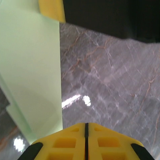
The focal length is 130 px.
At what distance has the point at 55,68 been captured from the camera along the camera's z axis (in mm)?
107

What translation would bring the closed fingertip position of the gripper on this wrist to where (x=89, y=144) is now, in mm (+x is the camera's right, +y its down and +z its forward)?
(0, -4, -31)

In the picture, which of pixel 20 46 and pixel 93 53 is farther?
pixel 93 53

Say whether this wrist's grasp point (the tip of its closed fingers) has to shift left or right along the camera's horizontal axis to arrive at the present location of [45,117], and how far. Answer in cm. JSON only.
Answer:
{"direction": "left", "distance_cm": 3.3}

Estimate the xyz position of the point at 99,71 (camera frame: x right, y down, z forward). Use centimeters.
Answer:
(1.9, -0.9, 13.2)

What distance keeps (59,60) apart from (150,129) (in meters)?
0.19

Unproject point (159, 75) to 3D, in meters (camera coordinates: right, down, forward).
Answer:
(0.123, -0.006, 0.197)

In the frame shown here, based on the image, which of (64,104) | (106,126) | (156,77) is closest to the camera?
(64,104)

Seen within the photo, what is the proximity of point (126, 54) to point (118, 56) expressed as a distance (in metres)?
0.01

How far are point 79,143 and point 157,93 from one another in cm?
18.3

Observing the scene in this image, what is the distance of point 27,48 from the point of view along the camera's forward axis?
0.309 feet

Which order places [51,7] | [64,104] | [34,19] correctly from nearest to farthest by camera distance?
[51,7]
[34,19]
[64,104]

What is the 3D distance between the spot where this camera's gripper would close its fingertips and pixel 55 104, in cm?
3.4

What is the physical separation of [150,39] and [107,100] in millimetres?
94

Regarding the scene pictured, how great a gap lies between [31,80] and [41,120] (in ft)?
0.11

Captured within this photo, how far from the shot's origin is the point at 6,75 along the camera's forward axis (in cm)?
8.9

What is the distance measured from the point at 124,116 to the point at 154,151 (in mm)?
120

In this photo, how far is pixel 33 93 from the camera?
100mm

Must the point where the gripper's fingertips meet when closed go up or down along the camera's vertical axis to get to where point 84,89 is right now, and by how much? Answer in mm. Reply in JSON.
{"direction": "up", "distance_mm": 26}

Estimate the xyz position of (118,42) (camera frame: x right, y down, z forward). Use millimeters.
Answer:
(42, -41, 141)

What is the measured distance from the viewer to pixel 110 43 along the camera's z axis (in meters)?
0.14

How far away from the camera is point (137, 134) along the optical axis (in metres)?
0.18

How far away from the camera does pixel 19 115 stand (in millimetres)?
97

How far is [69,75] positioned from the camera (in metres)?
0.12

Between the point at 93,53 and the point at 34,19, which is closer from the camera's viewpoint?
the point at 34,19

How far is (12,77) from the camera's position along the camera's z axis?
91 mm

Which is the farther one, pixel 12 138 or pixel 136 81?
pixel 136 81
